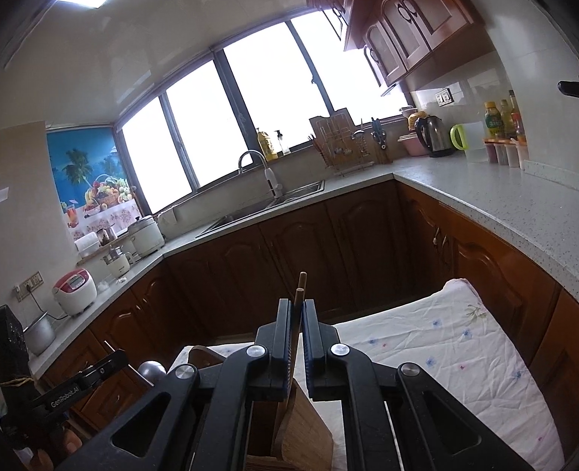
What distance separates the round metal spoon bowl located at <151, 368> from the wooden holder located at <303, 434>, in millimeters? Estimated: 149 mm.
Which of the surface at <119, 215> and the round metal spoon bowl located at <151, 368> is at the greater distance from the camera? The surface at <119, 215> is the farther one.
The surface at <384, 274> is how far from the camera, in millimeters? I'd say 972 mm.
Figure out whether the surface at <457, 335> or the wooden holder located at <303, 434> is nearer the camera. The wooden holder located at <303, 434> is the nearer one.
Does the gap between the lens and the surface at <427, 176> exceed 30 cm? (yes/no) yes
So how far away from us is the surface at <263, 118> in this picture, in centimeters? About 136 cm from the camera.
